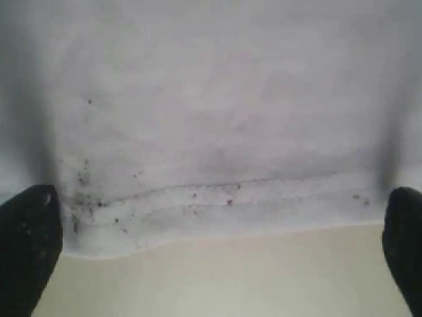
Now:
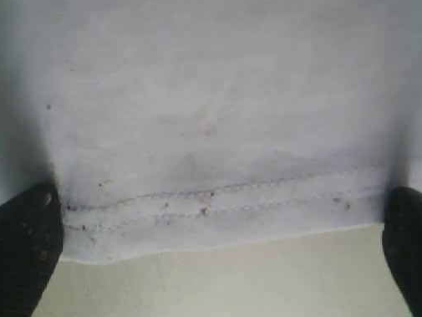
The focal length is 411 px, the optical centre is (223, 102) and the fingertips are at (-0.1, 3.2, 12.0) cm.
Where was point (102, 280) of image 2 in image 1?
[127, 266]
